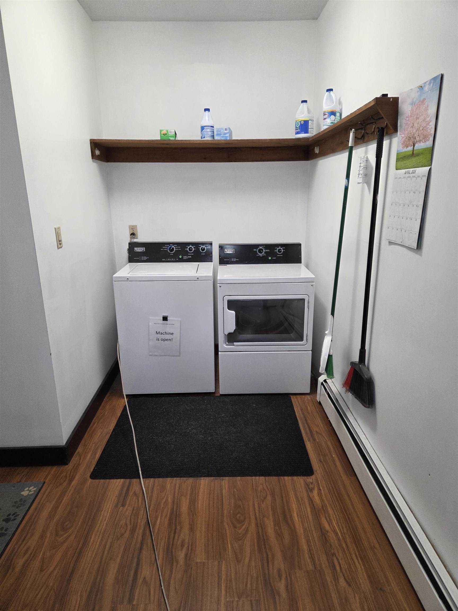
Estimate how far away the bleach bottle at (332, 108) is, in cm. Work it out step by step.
Opposite edges: (331, 88), (331, 125)
Real size ≈ 23.5 cm
Apparent size = 125 - 88 = 37 px
Focal length ≈ 410 px
Depth = focal length · real size / apparent size = 410 · 23.5 / 37 = 260.4 cm
